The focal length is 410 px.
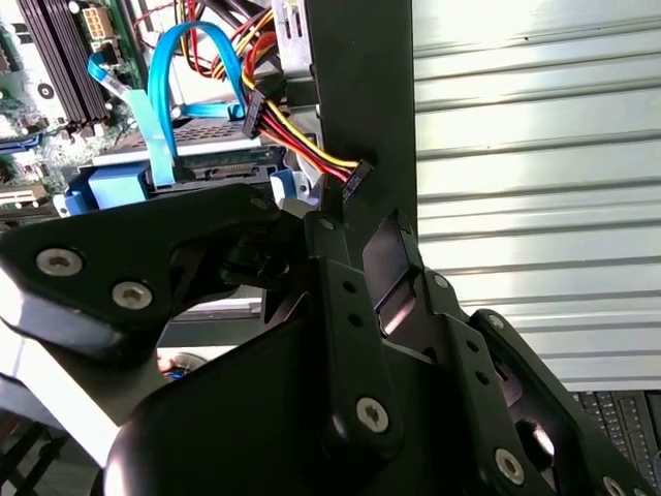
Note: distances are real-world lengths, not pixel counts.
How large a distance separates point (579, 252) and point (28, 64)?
19.57 inches

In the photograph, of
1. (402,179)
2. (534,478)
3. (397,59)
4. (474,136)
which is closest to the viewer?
(534,478)

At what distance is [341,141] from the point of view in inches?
6.46

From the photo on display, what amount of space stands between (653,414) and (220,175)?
2.305ft

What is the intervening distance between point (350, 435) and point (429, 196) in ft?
1.060

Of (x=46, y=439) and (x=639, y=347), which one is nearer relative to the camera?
(x=639, y=347)

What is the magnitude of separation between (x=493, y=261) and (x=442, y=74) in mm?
183

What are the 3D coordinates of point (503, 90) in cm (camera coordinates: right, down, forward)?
(13.5, -12.0, 31.3)

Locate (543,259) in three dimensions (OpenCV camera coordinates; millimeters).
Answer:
(205, 13, 388)

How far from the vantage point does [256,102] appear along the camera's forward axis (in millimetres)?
154

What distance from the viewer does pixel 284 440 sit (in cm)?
6.3

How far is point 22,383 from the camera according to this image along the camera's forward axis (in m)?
0.071

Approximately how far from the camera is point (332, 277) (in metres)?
0.091

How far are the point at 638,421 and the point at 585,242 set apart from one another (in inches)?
15.77

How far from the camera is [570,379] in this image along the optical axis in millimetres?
464

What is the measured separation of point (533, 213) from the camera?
1.195 feet

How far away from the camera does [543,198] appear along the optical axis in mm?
356

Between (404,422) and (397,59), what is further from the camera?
(397,59)

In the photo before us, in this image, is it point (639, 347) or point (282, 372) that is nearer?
point (282, 372)

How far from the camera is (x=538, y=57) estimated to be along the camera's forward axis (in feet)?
0.984

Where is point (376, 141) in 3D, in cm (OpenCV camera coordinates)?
(1.9, -4.2, 16.3)

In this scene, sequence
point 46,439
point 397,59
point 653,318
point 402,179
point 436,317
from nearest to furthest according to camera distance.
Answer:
1. point 436,317
2. point 397,59
3. point 402,179
4. point 653,318
5. point 46,439

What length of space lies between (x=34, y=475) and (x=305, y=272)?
2.348 m
